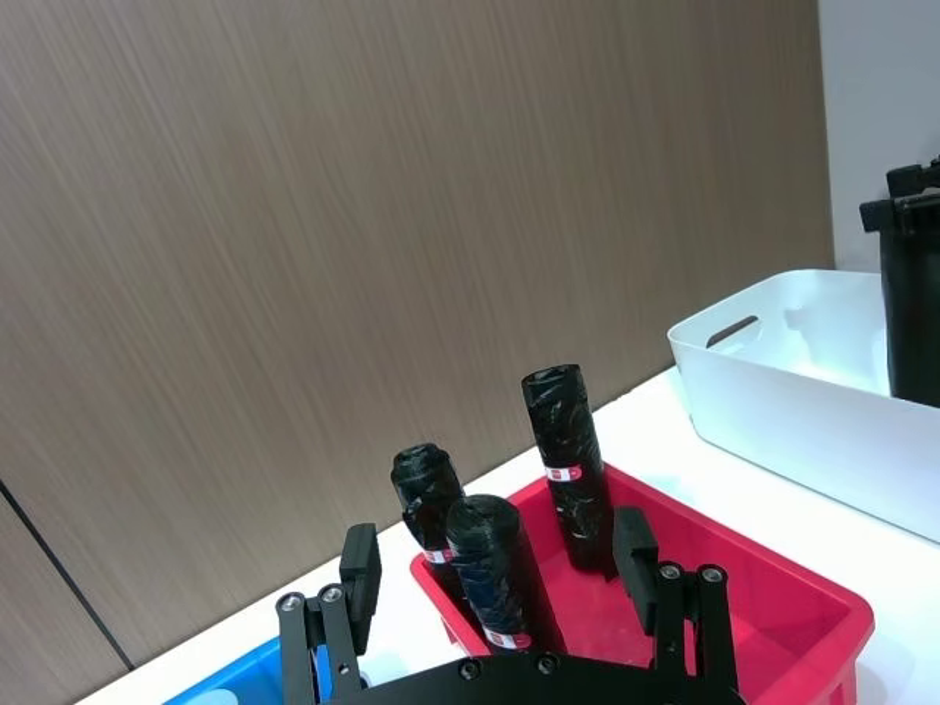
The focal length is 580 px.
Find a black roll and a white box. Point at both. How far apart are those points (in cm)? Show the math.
Black roll: pixel (494, 558), depth: about 28.7 cm
White box: pixel (787, 392), depth: about 44.3 cm
Offset across the image: about 24.3 cm
Depth offset = 44.3 - 28.7 = 15.6 cm
Distance = sqrt(offset across the image^2 + depth offset^2) = sqrt(24.3^2 + 15.6^2) = 28.9 cm
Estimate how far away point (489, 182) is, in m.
0.579
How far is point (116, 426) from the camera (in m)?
0.468
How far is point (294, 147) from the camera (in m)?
0.494
